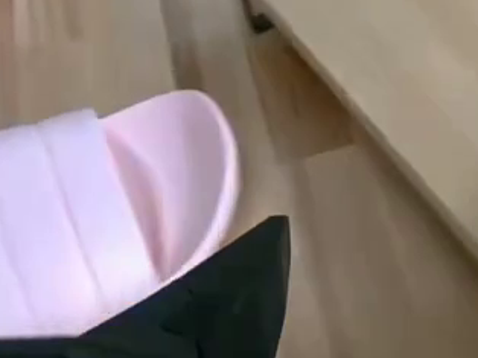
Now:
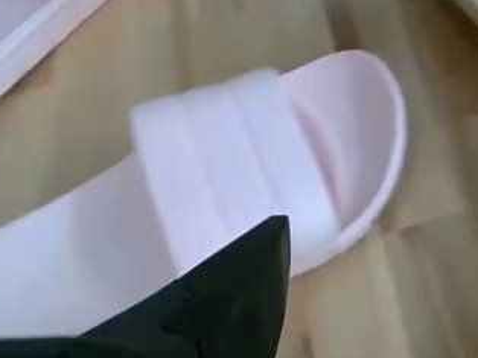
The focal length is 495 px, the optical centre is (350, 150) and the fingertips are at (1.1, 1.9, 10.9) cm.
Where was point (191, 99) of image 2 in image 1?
out of view
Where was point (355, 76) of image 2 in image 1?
[187, 118]
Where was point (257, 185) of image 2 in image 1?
[61, 240]
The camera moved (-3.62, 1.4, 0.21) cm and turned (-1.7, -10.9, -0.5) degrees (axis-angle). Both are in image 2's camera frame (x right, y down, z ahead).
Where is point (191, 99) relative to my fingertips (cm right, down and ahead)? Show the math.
Same point in image 1: out of view, so can't triangulate
Depth ~ 22.8 cm
Right of the camera = (x - centre x) * depth / focal length = (191 - 350) * 22.8 / 495 = -7.3 cm
Down from the camera = (y - centre y) * depth / focal length = (99 - 150) * 22.8 / 495 = -2.3 cm
Offset = (right, down, depth) - fingertips = (-7.3, -2.3, 22.8) - (1.1, 1.9, 10.9) = (-8.4, -4.2, 11.9) cm
Would the fingertips close on that exact spot? no
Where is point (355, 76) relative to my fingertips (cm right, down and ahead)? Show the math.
Same point in image 1: (187, 118)
Lens distortion: small
Without the rotation = (187, 118) rotated by (1.7, 10.9, 0.5) degrees = (286, 104)
Parallax in x = 286 - 355 = -69 px
Pixels from centre = 286 - 350 = -64 px
Depth = (focal length * move right - pixels from centre * move ahead) / parallax = (495 * (-3.62) - (-64) * 0.21) / (-69) = (-1791.9 - (-13.44)) / (-69) = -1778.46 / (-69) = 25.8 cm
Right of the camera = (x - centre x) * depth / focal length = (355 - 350) * 25.8 / 495 = 0.3 cm
Down from the camera = (y - centre y) * depth / focal length = (76 - 150) * 25.8 / 495 = -3.9 cm
Offset = (right, down, depth) - fingertips = (0.3, -3.9, 25.8) - (1.1, 1.9, 10.9) = (-0.8, -5.8, 14.9) cm
Would the fingertips close on that exact spot? no
